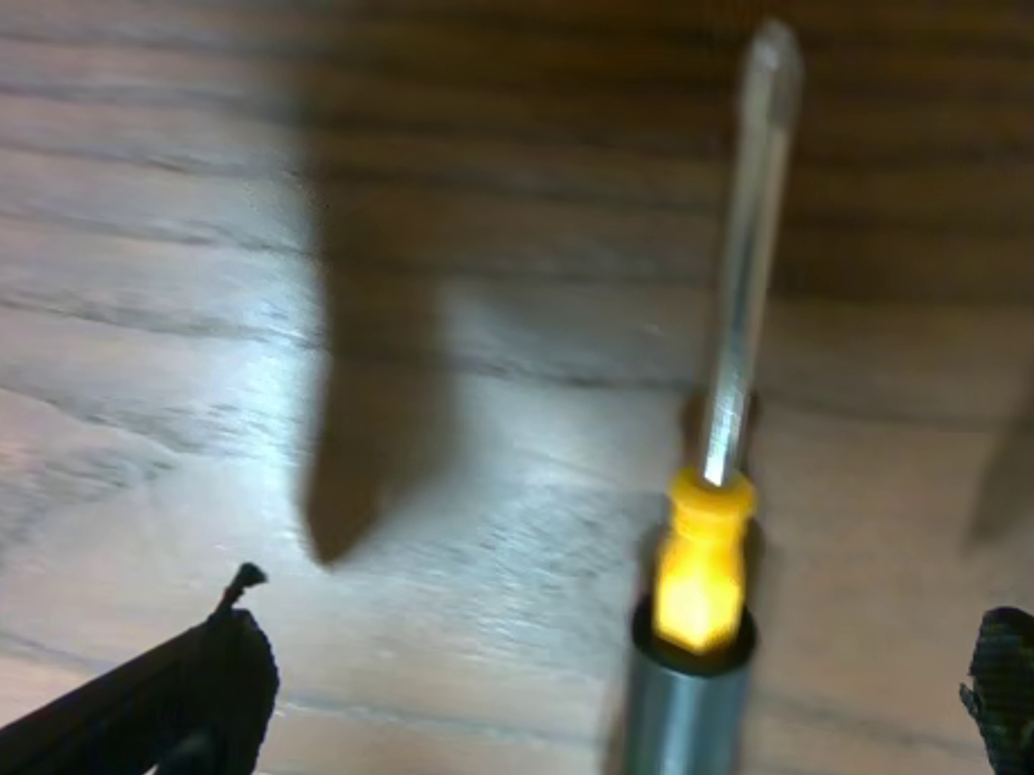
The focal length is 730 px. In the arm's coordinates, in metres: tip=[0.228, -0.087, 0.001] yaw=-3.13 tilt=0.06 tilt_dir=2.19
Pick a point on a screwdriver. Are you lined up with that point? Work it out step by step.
Screwdriver: pixel (694, 629)
Going straight down, the gripper lands at: (611, 622)
Gap right in the picture ~ 0.010 m
Gap up in the picture ~ 0.005 m
Picture right, in the arm's axes = (cos(yaw), sin(yaw)) = (cos(-3.13), sin(-3.13)) = (-1.000, -0.012)
Picture up, in the arm's axes = (-sin(yaw), cos(yaw)) = (0.012, -1.000)
Move = gap right * picture right + gap up * picture up = 0.010 * (-1.000, -0.012) + 0.005 * (0.012, -1.000) = (-0.010, -0.005) m
Target = tip + move = (0.228, -0.087) + (-0.010, -0.005) = (0.218, -0.092) m
Length of the move = sqrt((-0.010)**2 + (-0.005)**2) = 0.011 m
Lined up (within 0.02 m)? 0.011 < 0.02, so yes
